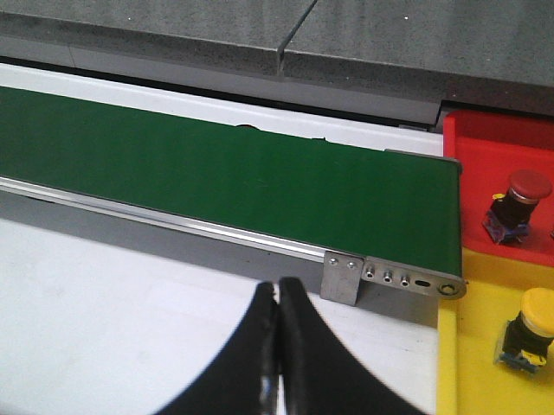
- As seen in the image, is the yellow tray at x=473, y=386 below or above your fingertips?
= below
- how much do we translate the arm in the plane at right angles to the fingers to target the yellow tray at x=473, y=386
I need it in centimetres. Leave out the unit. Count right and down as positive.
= +15.5, +19.0
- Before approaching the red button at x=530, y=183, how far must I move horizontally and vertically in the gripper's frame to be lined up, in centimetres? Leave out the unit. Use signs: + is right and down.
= +23.4, +5.8
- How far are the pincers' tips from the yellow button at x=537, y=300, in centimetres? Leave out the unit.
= 27.5
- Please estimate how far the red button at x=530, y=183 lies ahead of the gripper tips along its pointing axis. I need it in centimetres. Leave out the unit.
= 28.5
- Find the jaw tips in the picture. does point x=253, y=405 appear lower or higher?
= lower
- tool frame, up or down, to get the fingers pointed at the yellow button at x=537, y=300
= down
